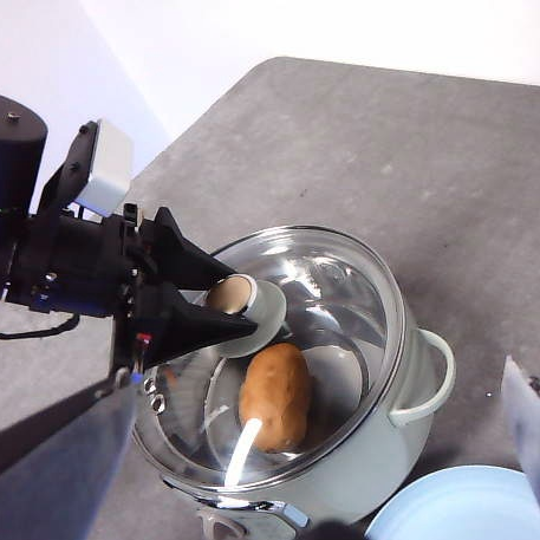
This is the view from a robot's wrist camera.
The span of the potato located at (275, 390) along its longest direction is 0.09 metres.
The real width of the potato located at (275, 390) is roughly 0.06 metres.
Weighing the lid located at (344, 306) against the potato located at (275, 390) for camera distance, the nearer is the potato.
Between the lid located at (344, 306) and the plate located at (473, 514), the distance is 0.21 metres.
The range from the camera to the plate located at (473, 514) is 0.42 metres.
